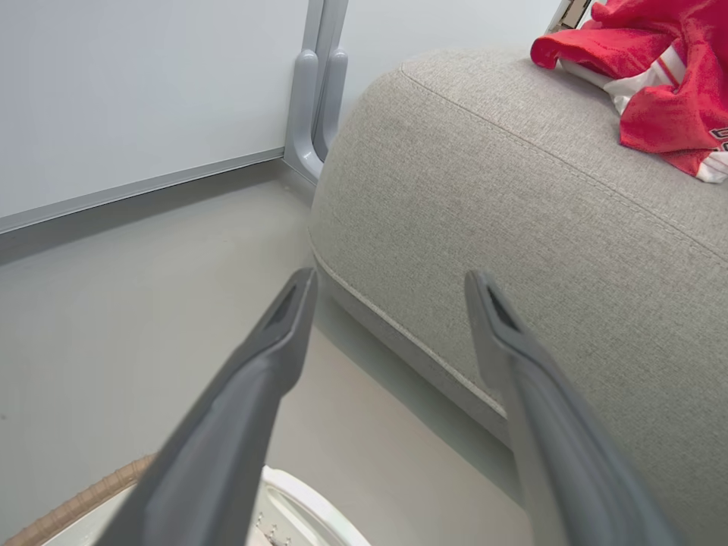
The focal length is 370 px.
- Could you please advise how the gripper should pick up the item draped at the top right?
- Pinch a raised fold gently and lift it slowly so the fabric doesn't snag.
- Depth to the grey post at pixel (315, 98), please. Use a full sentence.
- From where the picture was taken, the grey post at pixel (315, 98) is about 61.2 cm away.
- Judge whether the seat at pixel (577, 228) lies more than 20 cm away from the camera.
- Yes
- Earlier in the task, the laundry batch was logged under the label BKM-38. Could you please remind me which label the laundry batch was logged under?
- BKM-38
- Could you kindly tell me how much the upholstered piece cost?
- I can't tell from the photo.
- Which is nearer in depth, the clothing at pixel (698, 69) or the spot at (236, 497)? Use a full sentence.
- Of the clothing at pixel (698, 69) and the spot at (236, 497), nearest the camera position is the spot at (236, 497).
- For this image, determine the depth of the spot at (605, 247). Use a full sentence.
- The distance between the lens and the spot at (605, 247) is 24.3 cm.
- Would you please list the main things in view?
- Red and white fabric, grey upholstered furniture, white panels, floor, basket-like container, gripper fingers
